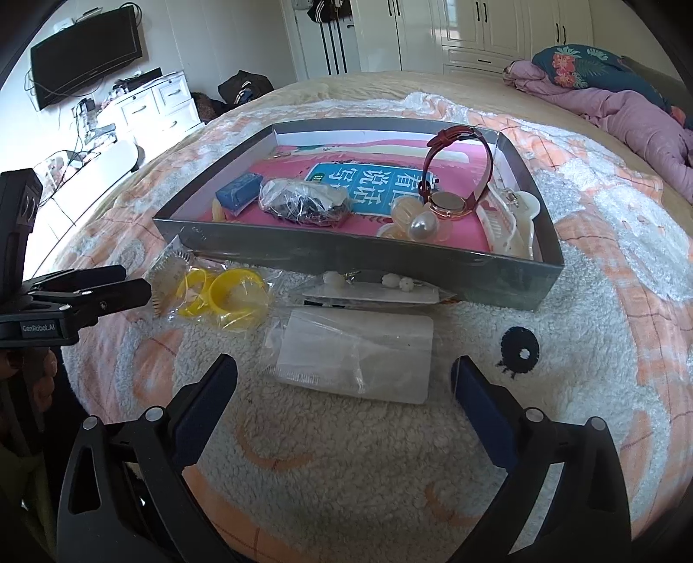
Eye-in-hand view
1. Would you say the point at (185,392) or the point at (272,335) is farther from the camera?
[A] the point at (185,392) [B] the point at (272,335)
[B]
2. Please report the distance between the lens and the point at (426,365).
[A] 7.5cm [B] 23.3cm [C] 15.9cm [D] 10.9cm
[D]
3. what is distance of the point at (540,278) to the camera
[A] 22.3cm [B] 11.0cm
[B]
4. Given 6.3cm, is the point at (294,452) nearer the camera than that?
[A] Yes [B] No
[B]
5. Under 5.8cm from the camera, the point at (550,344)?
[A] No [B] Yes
[A]
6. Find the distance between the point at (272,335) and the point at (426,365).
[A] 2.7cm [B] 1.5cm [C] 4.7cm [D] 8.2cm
[D]
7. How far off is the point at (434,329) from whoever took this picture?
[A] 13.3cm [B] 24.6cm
[A]
